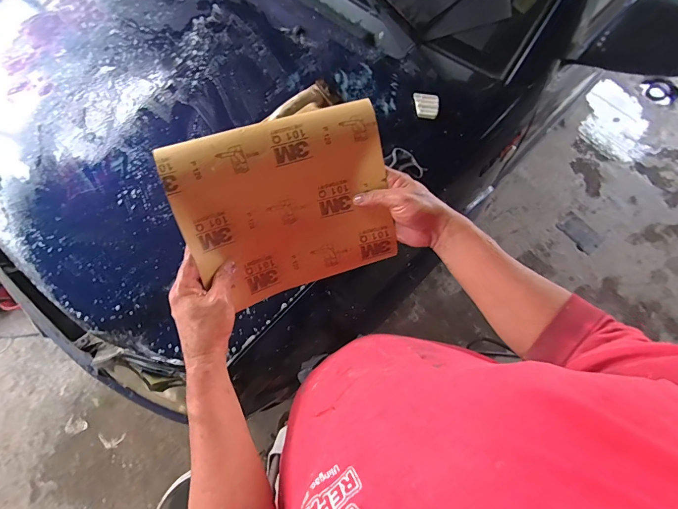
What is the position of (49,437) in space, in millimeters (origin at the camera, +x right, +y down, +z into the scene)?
(-1481, 934, 1808)

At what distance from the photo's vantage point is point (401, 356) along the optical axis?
38.7cm

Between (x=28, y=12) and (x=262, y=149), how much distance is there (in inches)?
46.89

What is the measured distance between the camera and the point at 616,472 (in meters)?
0.20

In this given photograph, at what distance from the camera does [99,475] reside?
1.75m

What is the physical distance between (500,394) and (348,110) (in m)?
0.36

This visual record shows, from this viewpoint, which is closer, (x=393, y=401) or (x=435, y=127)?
(x=393, y=401)

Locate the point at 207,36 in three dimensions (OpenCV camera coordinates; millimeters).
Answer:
(-351, -581, 956)

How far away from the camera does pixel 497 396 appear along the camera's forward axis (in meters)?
0.28

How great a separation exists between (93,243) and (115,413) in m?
1.41

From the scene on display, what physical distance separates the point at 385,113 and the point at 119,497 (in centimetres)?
208.2

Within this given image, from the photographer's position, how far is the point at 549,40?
999 millimetres

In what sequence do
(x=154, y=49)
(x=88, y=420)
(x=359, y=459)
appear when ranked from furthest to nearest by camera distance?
(x=88, y=420), (x=154, y=49), (x=359, y=459)

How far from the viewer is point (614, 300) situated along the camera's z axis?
2.34 metres

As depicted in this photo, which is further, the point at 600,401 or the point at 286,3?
the point at 286,3

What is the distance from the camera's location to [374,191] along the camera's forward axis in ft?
1.62

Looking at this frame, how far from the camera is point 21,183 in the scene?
2.938 feet

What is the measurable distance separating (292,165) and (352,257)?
15.6 centimetres

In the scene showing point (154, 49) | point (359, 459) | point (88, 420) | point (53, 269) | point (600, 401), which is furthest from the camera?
point (88, 420)

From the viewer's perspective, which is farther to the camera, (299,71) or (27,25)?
(27,25)

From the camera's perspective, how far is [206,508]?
0.35 meters

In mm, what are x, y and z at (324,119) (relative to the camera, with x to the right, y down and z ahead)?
(-20, -172, 467)

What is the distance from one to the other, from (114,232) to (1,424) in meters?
1.81
